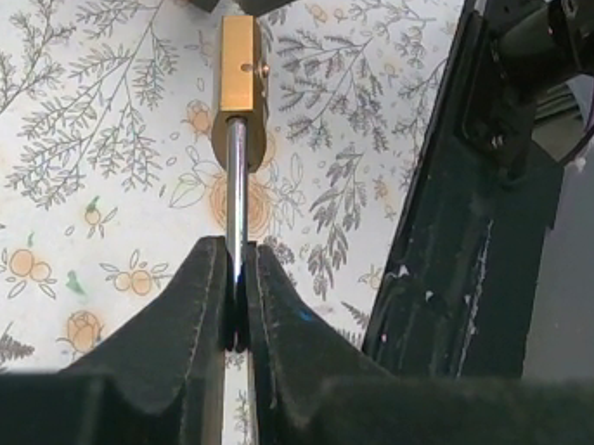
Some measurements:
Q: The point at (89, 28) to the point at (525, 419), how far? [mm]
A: Around 374 millimeters.
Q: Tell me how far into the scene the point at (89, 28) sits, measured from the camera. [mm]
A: The point at (89, 28) sits about 365 millimeters away.
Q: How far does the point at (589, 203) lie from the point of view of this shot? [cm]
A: 59.3 centimeters.
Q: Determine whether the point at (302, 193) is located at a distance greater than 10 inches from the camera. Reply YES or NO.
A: YES.
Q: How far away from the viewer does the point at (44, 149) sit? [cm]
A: Its depth is about 33.5 centimeters.
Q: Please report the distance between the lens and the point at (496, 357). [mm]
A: It's roughly 479 millimeters from the lens.
